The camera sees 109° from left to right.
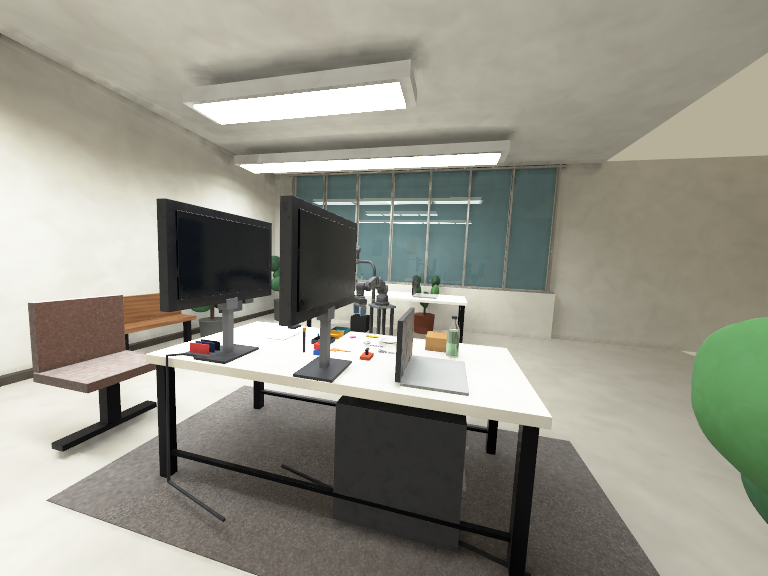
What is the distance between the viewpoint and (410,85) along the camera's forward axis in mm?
2443

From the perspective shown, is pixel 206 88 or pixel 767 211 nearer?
pixel 206 88

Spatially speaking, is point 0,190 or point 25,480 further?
point 0,190

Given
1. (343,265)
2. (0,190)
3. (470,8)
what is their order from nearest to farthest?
(343,265) < (470,8) < (0,190)

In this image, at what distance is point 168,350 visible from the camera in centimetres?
157.8

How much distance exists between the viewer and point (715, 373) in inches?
22.46

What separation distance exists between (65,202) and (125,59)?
63.15 inches

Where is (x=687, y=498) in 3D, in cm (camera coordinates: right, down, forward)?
(177.2, 122.9, 161.3)

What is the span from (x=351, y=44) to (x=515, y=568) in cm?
363.6

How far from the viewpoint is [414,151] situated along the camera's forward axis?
401.6 centimetres

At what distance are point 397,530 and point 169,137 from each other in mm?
5271

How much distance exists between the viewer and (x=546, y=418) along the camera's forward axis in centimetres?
105.0

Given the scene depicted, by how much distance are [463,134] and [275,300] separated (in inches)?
177.28

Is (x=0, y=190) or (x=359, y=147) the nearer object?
(x=0, y=190)

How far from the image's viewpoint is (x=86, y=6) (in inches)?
84.91

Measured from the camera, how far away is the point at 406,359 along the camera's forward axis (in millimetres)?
1409

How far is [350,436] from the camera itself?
1.309 metres

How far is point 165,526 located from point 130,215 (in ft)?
12.356

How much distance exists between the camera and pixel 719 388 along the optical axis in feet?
1.802

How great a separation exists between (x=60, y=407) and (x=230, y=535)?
2170 mm

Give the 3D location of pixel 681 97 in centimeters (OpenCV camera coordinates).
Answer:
(317.2, -203.1, 294.6)

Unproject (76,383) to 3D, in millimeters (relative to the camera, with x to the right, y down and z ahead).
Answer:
(-1849, 574, 1661)

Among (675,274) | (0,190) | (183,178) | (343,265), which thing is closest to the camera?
(343,265)
